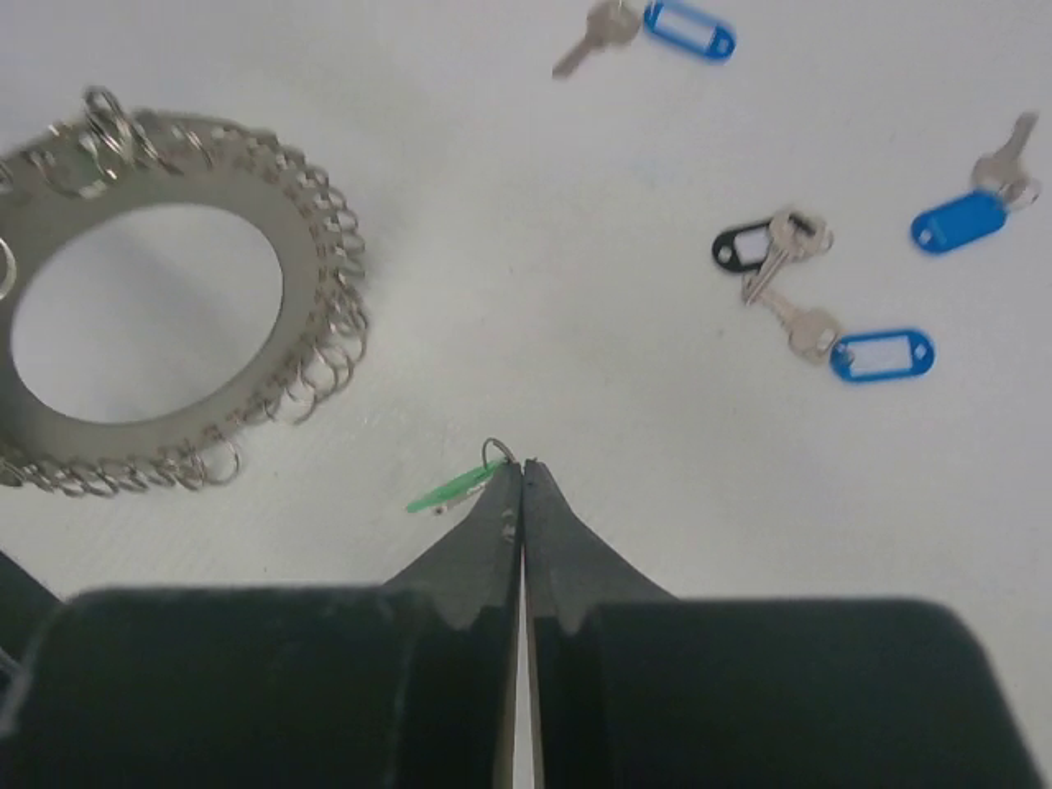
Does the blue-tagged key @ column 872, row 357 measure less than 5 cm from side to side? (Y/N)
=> Y.
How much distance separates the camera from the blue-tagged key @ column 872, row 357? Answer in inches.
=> 11.3 in.
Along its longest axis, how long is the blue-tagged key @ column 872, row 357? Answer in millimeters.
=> 50 mm.
